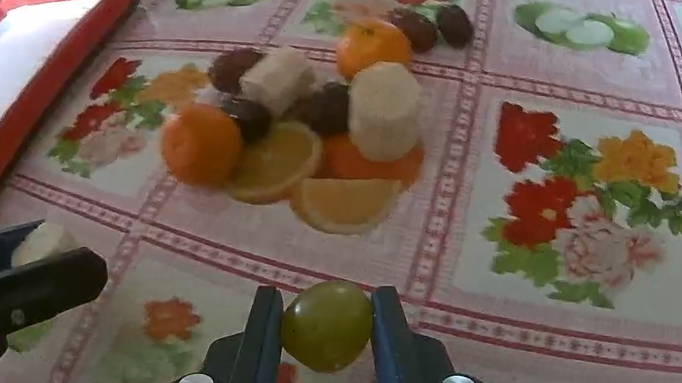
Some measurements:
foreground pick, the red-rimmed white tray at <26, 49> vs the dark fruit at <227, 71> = dark fruit
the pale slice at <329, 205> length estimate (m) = 0.04
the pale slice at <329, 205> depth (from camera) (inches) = 7
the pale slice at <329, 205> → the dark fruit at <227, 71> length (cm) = 9
